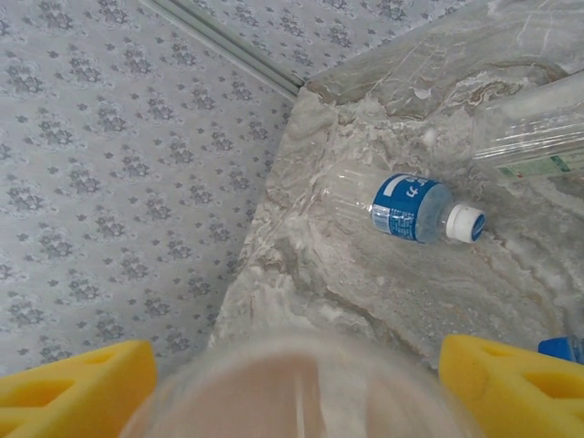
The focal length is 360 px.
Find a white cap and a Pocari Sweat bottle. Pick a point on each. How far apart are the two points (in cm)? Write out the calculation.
White cap: at (465, 224), depth: about 29.6 cm
Pocari Sweat bottle: at (411, 207), depth: about 31.5 cm
Difference in the image plane: about 4.2 cm
Depth difference = 31.5 - 29.6 = 1.9 cm
Distance = sqrt(difference in the image plane^2 + depth difference^2) = sqrt(4.2^2 + 1.9^2) = 4.6 cm
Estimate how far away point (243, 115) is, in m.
0.740
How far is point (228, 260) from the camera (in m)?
0.736
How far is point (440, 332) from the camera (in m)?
0.312
